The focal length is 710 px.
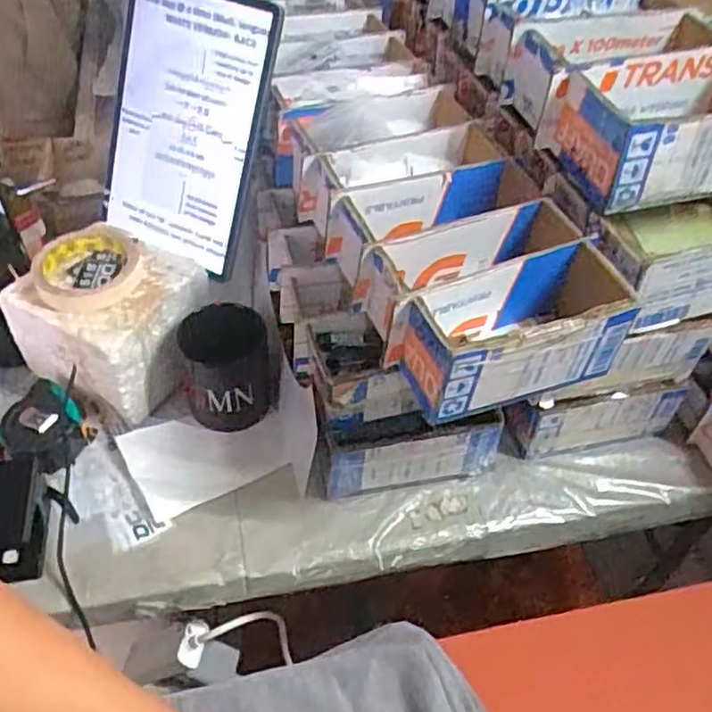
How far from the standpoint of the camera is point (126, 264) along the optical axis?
654mm

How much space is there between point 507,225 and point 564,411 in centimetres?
18.2

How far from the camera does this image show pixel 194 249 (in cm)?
69.9

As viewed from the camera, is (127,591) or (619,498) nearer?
(127,591)

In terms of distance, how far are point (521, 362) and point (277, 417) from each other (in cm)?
28.7

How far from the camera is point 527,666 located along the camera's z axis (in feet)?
1.41

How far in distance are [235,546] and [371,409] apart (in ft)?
0.53

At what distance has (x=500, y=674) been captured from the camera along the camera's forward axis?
42.7cm

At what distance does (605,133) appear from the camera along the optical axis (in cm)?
54.5

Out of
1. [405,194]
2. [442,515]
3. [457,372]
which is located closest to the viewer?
[457,372]

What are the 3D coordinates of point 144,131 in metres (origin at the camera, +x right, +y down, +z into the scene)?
(-0.204, -0.216, 0.685)

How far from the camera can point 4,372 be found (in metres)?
0.73

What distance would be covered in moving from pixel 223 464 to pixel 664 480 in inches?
16.60

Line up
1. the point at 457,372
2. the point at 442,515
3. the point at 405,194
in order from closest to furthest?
the point at 457,372, the point at 405,194, the point at 442,515

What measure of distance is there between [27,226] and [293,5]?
382mm

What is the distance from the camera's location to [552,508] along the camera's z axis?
25.34 inches

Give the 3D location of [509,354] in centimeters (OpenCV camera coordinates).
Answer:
(10.0, -0.1, 46.0)

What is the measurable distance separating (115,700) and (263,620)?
0.36 metres

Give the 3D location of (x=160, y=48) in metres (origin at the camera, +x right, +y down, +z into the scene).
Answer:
(-0.184, -0.289, 0.669)

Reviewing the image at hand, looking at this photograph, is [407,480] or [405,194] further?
[407,480]

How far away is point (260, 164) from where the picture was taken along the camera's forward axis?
2.412ft

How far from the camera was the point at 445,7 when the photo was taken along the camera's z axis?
0.75m

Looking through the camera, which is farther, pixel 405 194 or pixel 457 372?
pixel 405 194
